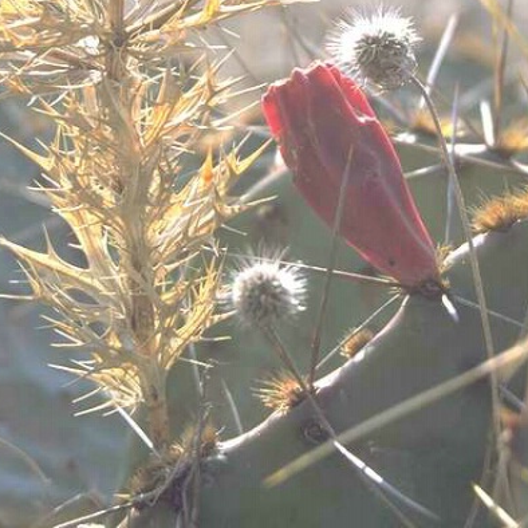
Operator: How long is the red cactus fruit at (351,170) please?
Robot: The maximum extent of the red cactus fruit at (351,170) is roughly 5.5 centimeters.
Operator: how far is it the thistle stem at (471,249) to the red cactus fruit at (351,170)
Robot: The distance of the thistle stem at (471,249) from the red cactus fruit at (351,170) is about 3.2 centimeters.
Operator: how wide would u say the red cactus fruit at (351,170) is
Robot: To fit around the red cactus fruit at (351,170), the fingers should spread 2.3 centimeters.
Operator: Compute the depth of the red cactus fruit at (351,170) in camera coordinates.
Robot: Looking through the camera, the red cactus fruit at (351,170) is about 45.0 centimeters away.
